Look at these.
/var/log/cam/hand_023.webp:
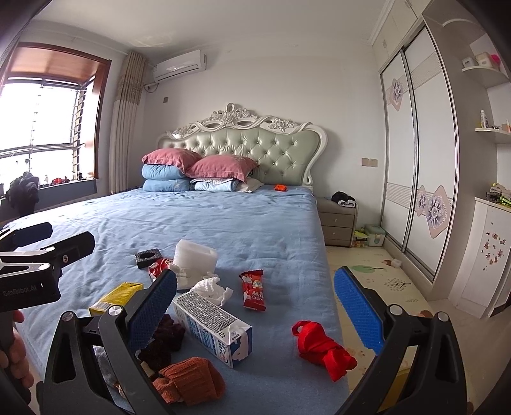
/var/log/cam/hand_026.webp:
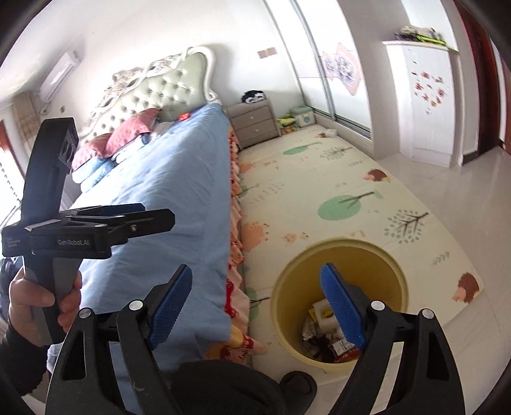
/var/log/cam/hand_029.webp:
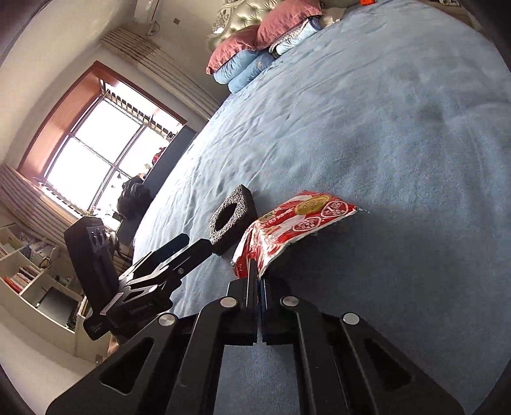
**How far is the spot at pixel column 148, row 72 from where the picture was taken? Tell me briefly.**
I'd estimate 1.59m.

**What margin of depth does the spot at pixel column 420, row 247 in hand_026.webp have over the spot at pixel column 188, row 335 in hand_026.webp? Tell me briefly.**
Roughly 0.30m farther from the camera.

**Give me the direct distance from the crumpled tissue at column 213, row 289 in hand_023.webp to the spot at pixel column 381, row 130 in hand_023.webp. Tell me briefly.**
I get 2.36m.

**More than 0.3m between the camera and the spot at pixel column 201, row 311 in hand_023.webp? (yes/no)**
No.

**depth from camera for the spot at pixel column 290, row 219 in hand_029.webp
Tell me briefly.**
Approximately 0.12m.

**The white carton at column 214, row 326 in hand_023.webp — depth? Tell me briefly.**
Looks like 0.19m.

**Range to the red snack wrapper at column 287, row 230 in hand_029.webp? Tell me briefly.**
Close to 0.12m.

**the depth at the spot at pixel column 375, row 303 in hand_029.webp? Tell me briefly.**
Approximately 0.08m.

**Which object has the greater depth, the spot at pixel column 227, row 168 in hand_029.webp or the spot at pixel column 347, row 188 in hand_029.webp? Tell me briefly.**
The spot at pixel column 227, row 168 in hand_029.webp is further away.

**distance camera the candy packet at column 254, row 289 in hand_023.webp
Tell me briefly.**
I'd estimate 0.32m.

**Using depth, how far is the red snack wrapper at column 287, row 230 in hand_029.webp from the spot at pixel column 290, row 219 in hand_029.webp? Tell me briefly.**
Somewhere around 0.01m.

